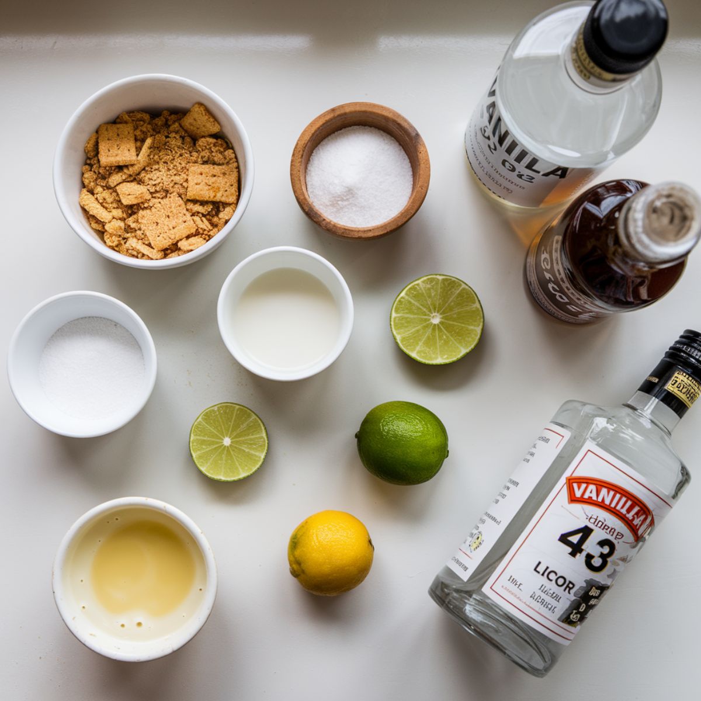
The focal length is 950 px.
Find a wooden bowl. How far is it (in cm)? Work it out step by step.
Pixel: (368, 120)
Edge pixels: (291, 161), (430, 164)
Size in pixels = √((430 − 291)² + (164 − 161)²) = 139 px
Actual size ≈ 8.7 cm
Distance = focal length × actual size / size in pixels = 950 × 8.7 / 139 = 59.5 cm
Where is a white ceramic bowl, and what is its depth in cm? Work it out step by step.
Pixel: (154, 103)
Edge pixels: (53, 186), (237, 117)
Size in pixels = √((237 − 53)² + (186 − 117)²) = 197 px
Actual size ≈ 12.2 cm
Distance = focal length × actual size / size in pixels = 950 × 12.2 / 197 = 58.8 cm
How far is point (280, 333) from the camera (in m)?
0.621
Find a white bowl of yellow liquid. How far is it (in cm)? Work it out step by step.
Pixel: (134, 579)
Edge pixels: (55, 562), (214, 596)
Size in pixels = √((214 − 55)² + (596 − 562)²) = 163 px
Actual size ≈ 10.2 cm
Distance = focal length × actual size / size in pixels = 950 × 10.2 / 163 = 59.4 cm
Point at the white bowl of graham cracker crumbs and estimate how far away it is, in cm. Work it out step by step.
Pixel: (153, 172)
Edge pixels: (55, 187), (252, 155)
Size in pixels = √((252 − 55)² + (187 − 155)²) = 200 px
Actual size ≈ 12.6 cm
Distance = focal length × actual size / size in pixels = 950 × 12.6 / 200 = 59.9 cm
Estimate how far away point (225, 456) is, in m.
0.621
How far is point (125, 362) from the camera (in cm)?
61.1
